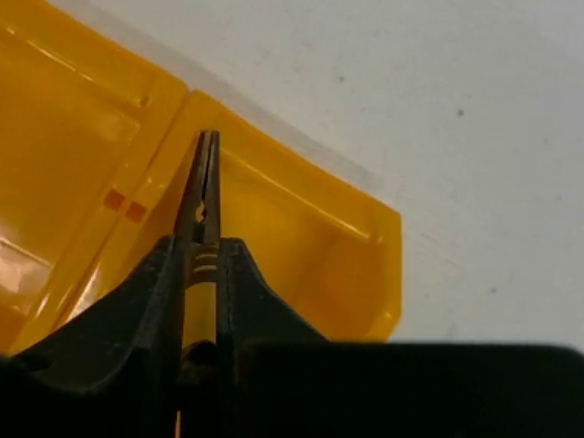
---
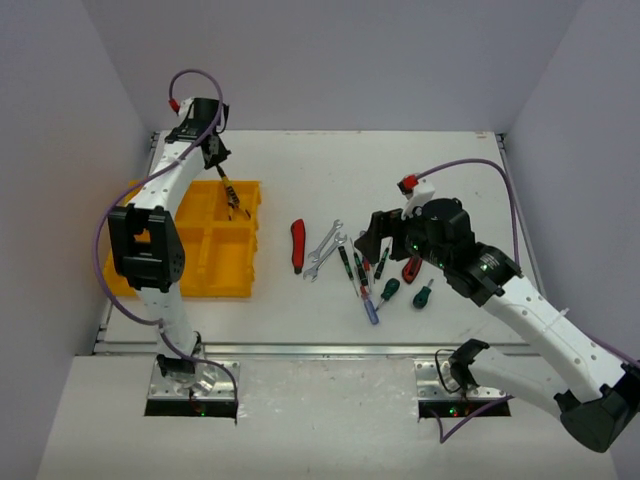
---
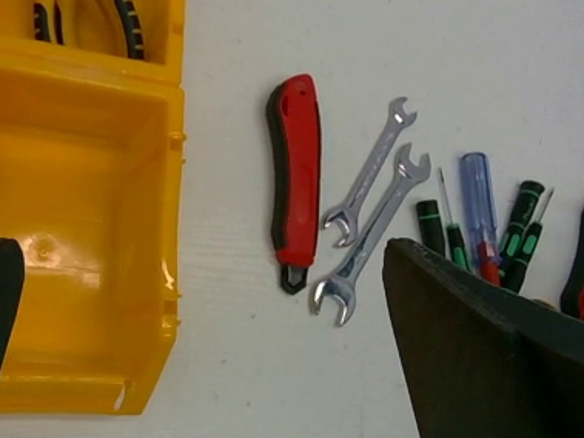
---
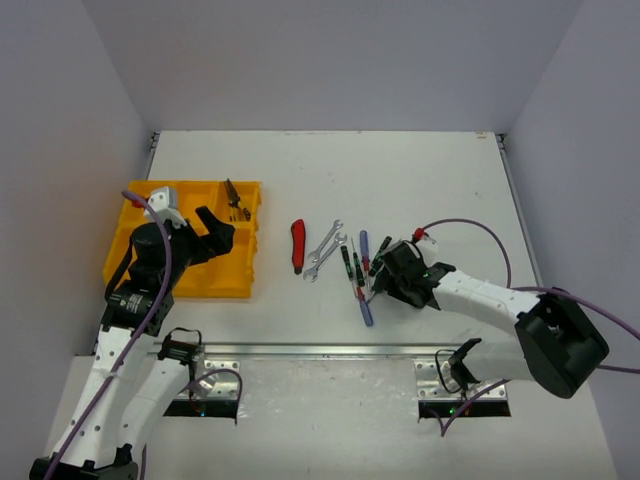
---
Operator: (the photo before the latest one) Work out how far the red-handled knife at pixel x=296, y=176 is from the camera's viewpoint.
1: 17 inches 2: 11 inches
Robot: 1
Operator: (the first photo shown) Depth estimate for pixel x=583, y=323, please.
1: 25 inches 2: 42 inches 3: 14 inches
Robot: 3
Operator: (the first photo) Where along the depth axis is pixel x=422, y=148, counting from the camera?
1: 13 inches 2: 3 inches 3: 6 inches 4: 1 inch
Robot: 1
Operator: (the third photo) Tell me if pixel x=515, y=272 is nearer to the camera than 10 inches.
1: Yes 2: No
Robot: 2
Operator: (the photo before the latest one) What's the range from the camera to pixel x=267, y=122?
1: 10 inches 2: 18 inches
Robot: 2
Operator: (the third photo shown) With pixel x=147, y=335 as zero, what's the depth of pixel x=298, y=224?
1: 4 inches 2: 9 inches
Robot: 1
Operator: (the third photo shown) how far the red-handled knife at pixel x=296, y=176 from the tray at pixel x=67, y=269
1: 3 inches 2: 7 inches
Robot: 2
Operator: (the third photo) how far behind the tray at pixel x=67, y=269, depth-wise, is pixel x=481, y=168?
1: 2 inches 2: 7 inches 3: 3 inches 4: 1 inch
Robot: 2
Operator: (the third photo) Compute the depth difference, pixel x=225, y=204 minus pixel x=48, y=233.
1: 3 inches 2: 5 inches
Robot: 1
